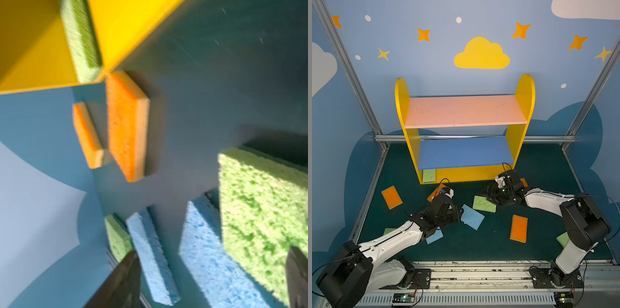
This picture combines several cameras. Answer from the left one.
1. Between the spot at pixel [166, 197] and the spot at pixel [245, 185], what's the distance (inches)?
6.3 in
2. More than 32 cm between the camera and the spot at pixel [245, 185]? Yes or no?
No
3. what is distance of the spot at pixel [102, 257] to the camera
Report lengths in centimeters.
75.7 cm
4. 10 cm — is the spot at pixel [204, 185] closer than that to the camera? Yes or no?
No
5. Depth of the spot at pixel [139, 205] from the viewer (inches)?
14.9 in
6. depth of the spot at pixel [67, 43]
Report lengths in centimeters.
36.9 cm
